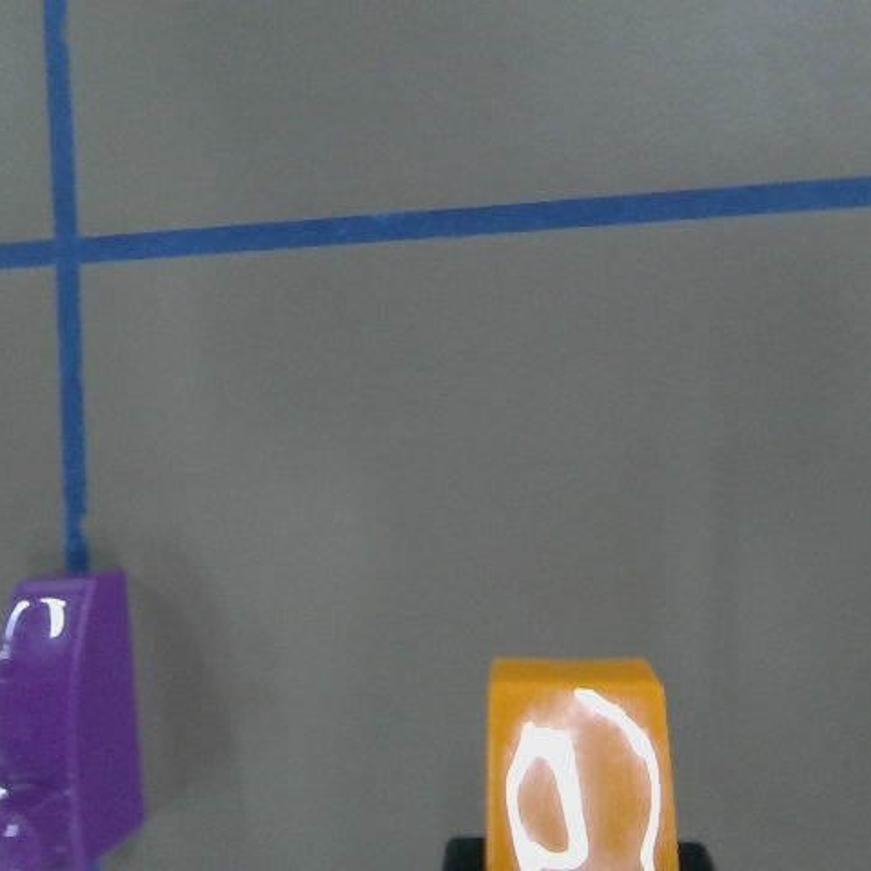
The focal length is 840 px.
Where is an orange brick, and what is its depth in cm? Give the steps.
Position in the image: (576, 730)
Edges: (489, 764), (670, 764)
Apparent span = 670 - 489 = 181 px
True span ~ 3.0 cm
Depth = focal length * true span / apparent span = 840 * 3.0 / 181 = 13.9 cm
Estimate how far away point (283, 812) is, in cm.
30.2
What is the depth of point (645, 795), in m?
0.138
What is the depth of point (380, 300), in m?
0.299
